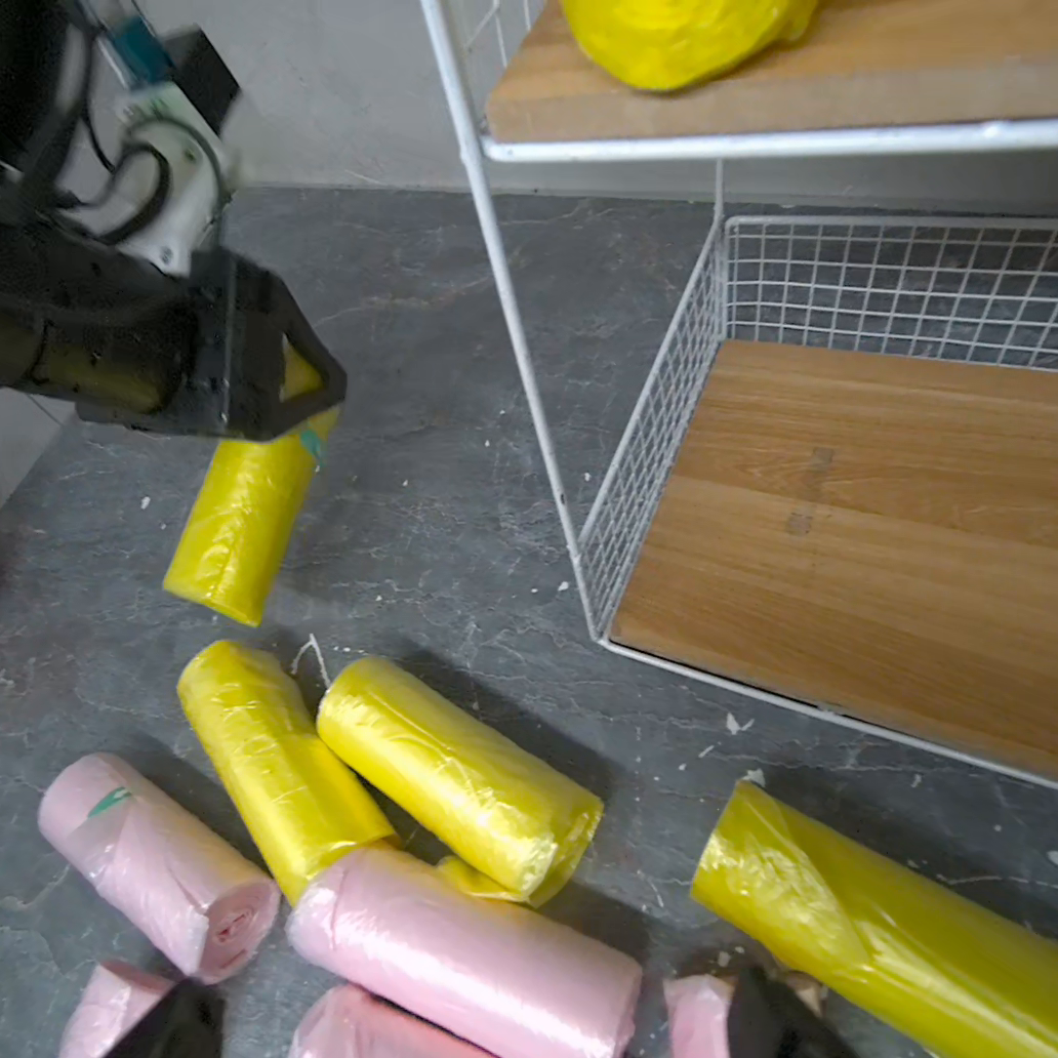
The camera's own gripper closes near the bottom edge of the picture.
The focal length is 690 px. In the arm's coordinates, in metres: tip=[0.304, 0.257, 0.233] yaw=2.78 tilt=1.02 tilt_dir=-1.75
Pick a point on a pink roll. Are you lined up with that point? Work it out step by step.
Pink roll: pixel (528, 988)
Going straight down, the gripper lands at: (634, 1036)
Error right in the picture ≈ -0.035 m
Error up in the picture ≈ 0.014 m
Picture right, in the arm's axes = (cos(yaw), sin(yaw)) = (cos(2.78), sin(2.78)) = (-0.935, 0.354)
Picture up, in the arm's axes = (-sin(yaw), cos(yaw)) = (-0.354, -0.935)
Move = error right × picture right + error up × picture up = -0.035 × (-0.935, 0.354) + 0.014 × (-0.354, -0.935) = (0.028, -0.025) m
Target = tip + move = (0.304, 0.257) + (0.028, -0.025) = (0.332, 0.232) m
Distance to move = √(0.028² + (-0.025)²) = 0.038 m
Lined up (within 0.02 m)? 0.038 ≥ 0.02, so no
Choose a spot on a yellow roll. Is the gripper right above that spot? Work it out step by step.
Yellow roll: pixel (972, 984)
Going straight down, the gripper lands at: (634, 1036)
Error right in the picture ≈ 0.110 m
Error up in the picture ≈ 0.014 m
Picture right, in the arm's axes = (cos(yaw), sin(yaw)) = (cos(2.78), sin(2.78)) = (-0.935, 0.354)
Picture up, in the arm's axes = (-sin(yaw), cos(yaw)) = (-0.354, -0.935)
Move = error right × picture right + error up × picture up = 0.110 × (-0.935, 0.354) + 0.014 × (-0.354, -0.935) = (-0.108, 0.026) m
Target = tip + move = (0.304, 0.257) + (-0.108, 0.026) = (0.196, 0.283) m
Distance to move = √((-0.108)² + 0.026²) = 0.111 m
Lined up (within 0.02 m)? 0.111 ≥ 0.02, so no
